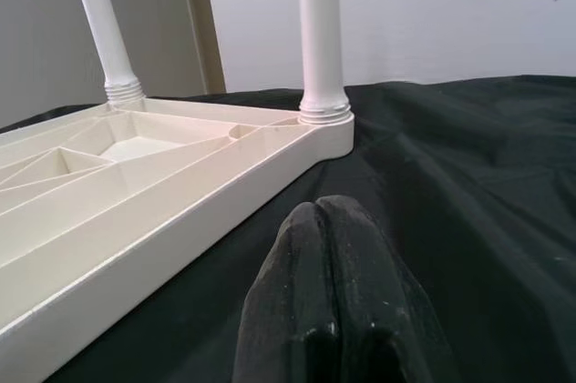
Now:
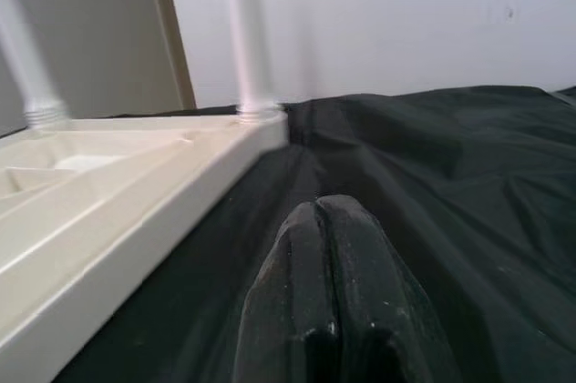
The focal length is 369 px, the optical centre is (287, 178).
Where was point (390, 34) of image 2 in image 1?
[427, 17]
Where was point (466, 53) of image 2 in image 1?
[508, 38]
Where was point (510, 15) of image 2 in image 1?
out of view
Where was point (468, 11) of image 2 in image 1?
out of view
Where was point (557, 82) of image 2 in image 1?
out of view
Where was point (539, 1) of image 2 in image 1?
out of view
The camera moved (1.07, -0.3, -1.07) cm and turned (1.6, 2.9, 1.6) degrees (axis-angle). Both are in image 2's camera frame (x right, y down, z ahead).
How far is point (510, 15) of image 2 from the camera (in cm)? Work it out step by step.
Match in image 1: out of view, so can't triangulate
Depth: about 44.0 cm
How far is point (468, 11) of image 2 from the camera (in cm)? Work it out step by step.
Match in image 1: out of view, so can't triangulate
Depth: about 45.2 cm
